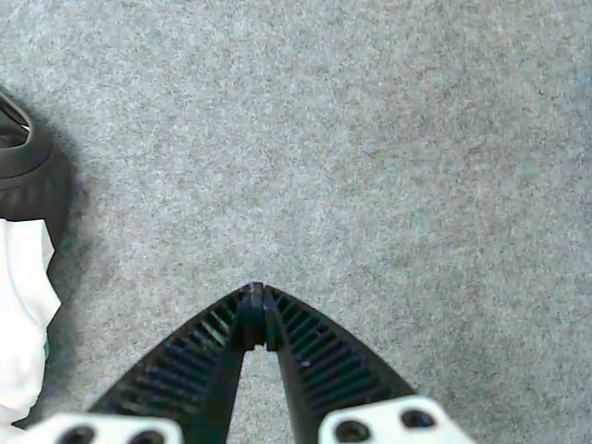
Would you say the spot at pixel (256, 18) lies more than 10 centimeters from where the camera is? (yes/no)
yes
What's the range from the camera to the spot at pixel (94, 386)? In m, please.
It's about 0.28 meters away.
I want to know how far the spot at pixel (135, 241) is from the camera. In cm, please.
28 centimeters, roughly.
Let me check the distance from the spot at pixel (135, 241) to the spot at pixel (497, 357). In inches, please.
Around 10 inches, point to point.
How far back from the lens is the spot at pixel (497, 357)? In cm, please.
Approximately 27 centimeters.
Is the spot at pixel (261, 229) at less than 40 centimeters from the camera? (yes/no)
yes
